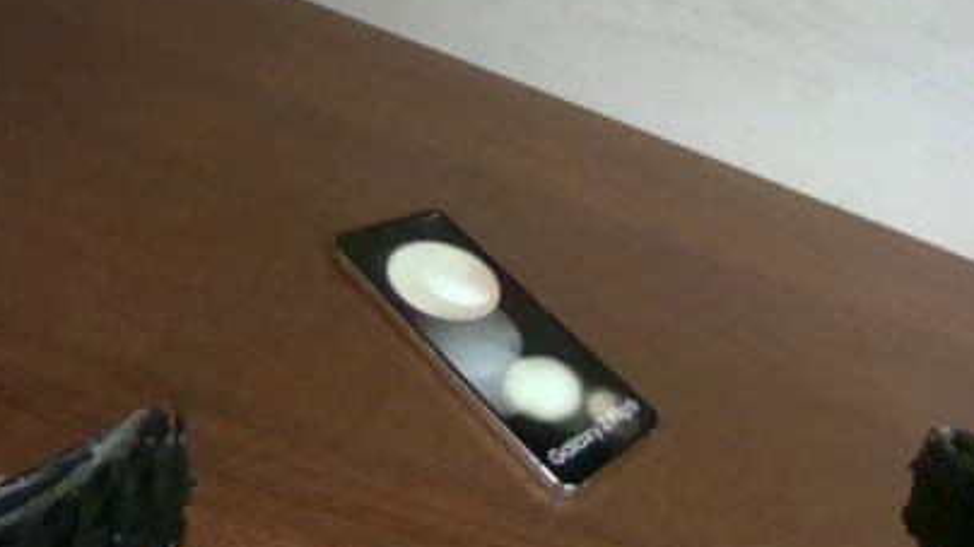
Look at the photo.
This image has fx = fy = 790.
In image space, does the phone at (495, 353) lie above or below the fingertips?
above

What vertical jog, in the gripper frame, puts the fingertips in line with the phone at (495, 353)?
15.2 centimeters down

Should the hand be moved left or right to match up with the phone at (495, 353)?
left

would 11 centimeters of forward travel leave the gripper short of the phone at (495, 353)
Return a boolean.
true

